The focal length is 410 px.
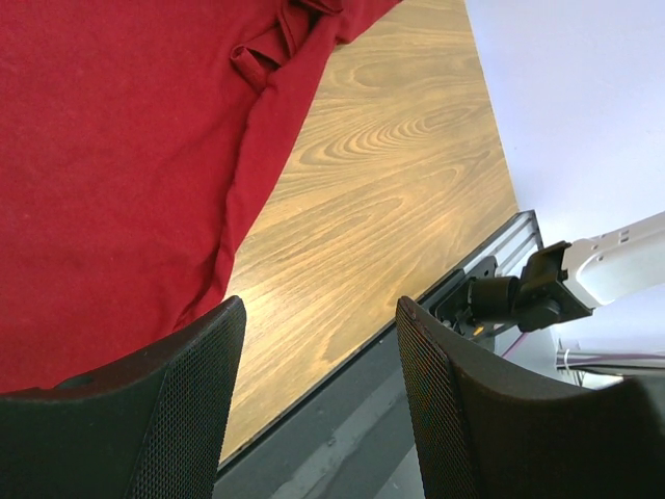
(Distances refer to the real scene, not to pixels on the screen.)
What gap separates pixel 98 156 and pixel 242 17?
7.01 inches

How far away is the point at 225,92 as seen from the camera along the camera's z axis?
0.317 m

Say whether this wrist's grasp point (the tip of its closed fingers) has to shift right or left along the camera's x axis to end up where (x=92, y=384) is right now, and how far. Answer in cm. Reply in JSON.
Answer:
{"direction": "left", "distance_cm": 3.7}

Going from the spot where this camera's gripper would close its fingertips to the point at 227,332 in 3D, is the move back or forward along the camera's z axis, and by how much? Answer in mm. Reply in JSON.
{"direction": "back", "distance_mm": 25}

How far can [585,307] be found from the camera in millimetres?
436

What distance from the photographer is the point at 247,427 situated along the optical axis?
0.301m

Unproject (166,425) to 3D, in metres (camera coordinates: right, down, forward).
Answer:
(-0.034, 0.034, 0.081)

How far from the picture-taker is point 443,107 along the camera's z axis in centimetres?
57.7

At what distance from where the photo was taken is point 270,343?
325 mm

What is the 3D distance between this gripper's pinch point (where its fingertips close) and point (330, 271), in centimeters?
23.2

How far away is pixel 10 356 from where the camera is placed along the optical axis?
20.6cm

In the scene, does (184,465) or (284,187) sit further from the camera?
(284,187)

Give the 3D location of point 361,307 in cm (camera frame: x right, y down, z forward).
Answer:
(2.6, 5.2, 40.6)

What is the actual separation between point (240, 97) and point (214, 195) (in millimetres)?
88

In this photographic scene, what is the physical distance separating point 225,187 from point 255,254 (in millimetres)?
56

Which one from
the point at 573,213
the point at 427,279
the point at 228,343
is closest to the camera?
the point at 228,343

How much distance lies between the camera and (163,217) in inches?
10.68

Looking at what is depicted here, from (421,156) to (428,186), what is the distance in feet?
0.130

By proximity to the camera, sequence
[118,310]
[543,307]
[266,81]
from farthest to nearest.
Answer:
[543,307] > [266,81] > [118,310]

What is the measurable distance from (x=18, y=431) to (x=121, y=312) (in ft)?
0.714

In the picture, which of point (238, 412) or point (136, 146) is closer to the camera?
point (136, 146)

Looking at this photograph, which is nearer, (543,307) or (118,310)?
(118,310)

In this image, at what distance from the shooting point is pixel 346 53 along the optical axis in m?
0.435

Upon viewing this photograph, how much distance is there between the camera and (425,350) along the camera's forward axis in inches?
3.99

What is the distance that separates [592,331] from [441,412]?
827mm

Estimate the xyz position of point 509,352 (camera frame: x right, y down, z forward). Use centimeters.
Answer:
(27.3, 15.4, 63.2)

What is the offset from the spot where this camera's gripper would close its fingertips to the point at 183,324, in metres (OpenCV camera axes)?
(-0.095, 0.028, 0.123)
